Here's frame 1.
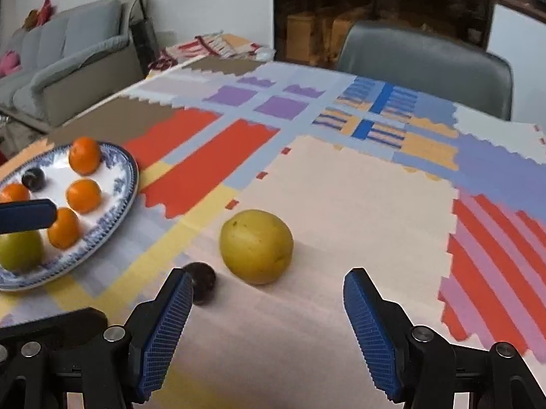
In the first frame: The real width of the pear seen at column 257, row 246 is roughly 49 mm.
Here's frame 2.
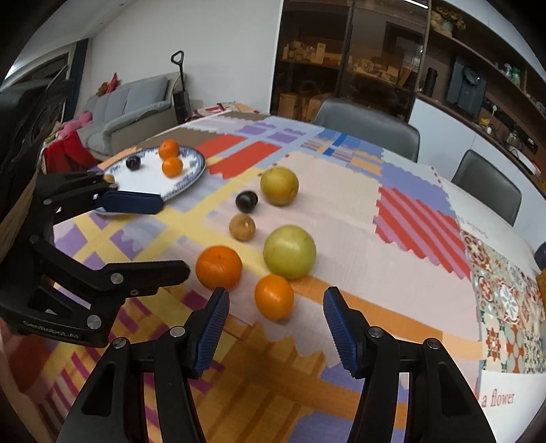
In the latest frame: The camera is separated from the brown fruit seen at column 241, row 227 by 208 mm.
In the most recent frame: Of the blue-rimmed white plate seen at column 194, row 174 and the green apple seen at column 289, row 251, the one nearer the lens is the green apple.
